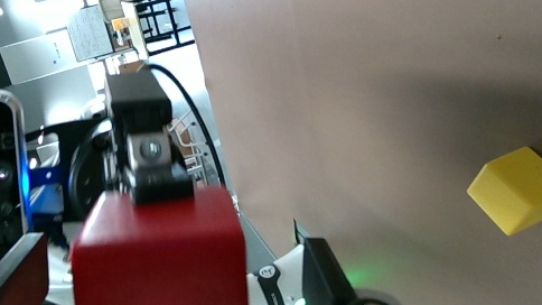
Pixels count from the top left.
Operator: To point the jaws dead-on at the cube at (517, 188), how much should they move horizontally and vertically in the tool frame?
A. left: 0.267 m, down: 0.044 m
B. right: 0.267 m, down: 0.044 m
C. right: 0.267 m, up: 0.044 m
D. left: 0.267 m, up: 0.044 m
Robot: B
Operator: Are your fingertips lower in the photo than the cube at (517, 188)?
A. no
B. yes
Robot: B
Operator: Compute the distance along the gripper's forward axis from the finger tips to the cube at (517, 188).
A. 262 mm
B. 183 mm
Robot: B
